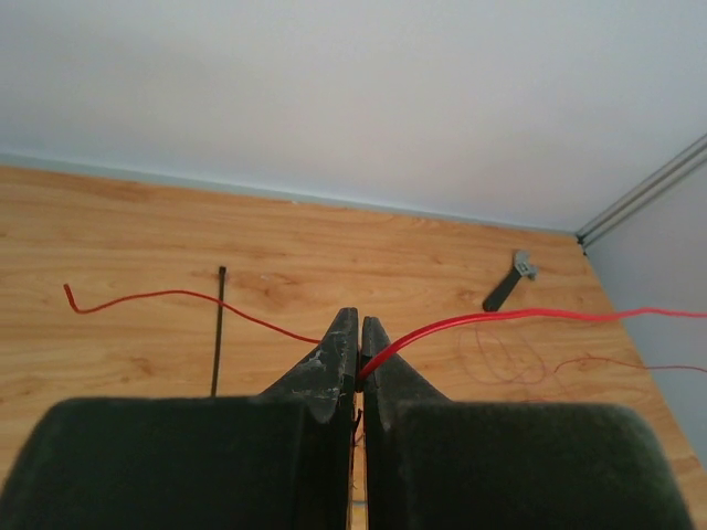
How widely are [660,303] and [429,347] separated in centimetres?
54.8

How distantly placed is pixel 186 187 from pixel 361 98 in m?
0.254

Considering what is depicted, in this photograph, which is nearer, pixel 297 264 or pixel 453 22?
pixel 453 22

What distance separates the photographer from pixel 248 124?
0.533 meters

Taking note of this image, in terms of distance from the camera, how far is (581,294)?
814 mm

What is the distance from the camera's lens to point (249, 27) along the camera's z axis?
433 millimetres

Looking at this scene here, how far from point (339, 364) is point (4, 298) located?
0.450 m

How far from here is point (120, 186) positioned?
20.50 inches

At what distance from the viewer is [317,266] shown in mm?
582

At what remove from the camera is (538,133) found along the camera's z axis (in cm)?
65.8

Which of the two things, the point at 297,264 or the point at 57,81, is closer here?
the point at 57,81

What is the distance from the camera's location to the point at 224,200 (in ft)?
1.888

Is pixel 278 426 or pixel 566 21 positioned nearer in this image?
pixel 278 426

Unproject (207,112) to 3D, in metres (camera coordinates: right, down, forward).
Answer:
(-0.180, -0.185, 0.505)

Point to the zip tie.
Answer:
(218,332)

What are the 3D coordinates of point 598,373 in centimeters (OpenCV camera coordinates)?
(39.4, 17.3, 70.7)

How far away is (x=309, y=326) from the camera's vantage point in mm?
528

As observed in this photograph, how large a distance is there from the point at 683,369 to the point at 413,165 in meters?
0.631
